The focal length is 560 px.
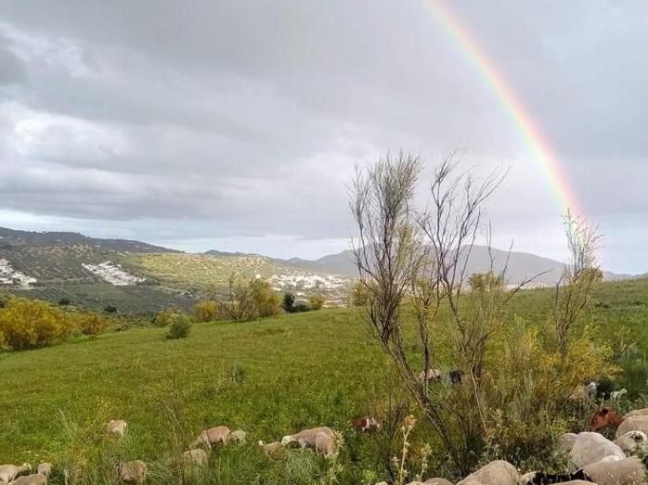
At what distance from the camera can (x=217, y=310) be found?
49649mm

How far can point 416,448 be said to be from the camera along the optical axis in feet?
27.9

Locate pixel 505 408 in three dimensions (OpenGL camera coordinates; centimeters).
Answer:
(265, -244, -785)

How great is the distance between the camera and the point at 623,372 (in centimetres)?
1191

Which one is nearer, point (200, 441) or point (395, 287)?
point (395, 287)

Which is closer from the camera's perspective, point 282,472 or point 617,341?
point 282,472

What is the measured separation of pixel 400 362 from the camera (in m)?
8.52

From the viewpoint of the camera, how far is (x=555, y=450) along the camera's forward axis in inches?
275

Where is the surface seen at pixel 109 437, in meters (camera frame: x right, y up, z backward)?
(-2.76, -2.53, -7.12)

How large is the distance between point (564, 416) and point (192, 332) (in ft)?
104

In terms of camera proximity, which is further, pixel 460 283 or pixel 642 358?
pixel 642 358

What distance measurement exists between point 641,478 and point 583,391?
218 inches

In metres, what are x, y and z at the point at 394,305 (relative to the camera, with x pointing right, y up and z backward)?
(1.08, -0.99, -8.43)

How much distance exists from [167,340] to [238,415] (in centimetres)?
2042

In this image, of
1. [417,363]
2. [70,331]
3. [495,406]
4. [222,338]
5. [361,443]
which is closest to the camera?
[495,406]

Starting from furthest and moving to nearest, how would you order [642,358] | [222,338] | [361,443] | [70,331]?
[70,331], [222,338], [642,358], [361,443]

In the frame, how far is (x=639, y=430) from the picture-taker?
628 cm

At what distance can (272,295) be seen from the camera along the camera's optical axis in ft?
157

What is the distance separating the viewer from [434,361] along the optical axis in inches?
666

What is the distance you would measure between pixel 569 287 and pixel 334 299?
65.8m

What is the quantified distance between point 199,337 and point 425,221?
2831 centimetres

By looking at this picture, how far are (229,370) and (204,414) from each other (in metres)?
6.13

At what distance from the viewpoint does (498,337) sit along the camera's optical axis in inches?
369
